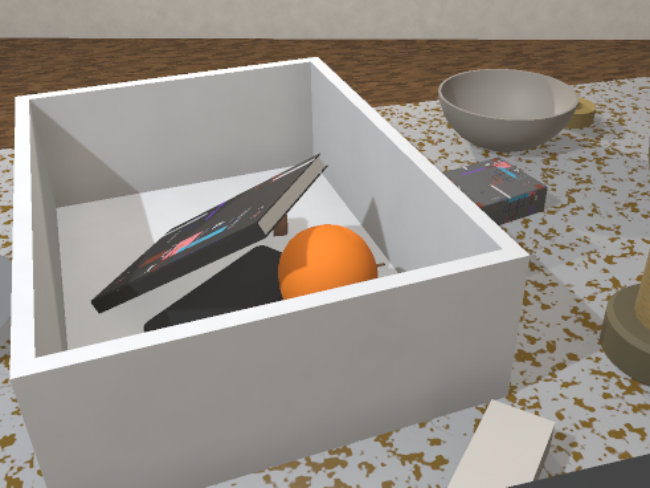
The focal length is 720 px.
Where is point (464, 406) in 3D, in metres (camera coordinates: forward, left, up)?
(0.497, -0.096, -0.112)

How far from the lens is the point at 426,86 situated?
274.9 centimetres

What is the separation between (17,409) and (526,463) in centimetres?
34.3

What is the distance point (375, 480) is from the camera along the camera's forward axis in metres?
0.45

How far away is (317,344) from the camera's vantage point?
420 mm

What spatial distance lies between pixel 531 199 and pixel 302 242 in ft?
0.91

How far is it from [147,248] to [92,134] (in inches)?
5.30

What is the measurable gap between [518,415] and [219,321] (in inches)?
7.98

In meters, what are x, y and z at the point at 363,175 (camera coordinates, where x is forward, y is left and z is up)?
(0.663, -0.035, 0.063)

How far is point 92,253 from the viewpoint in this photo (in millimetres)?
664

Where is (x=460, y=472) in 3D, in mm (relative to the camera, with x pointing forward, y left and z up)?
(423, -79, -133)

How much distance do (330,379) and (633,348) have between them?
22.4 centimetres

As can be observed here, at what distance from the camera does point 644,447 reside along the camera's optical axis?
468mm

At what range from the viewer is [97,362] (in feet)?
1.23

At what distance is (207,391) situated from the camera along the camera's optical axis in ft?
1.34

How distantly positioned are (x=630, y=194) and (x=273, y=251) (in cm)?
38.1

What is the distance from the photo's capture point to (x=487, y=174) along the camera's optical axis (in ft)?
2.38

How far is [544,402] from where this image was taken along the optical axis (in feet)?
1.65
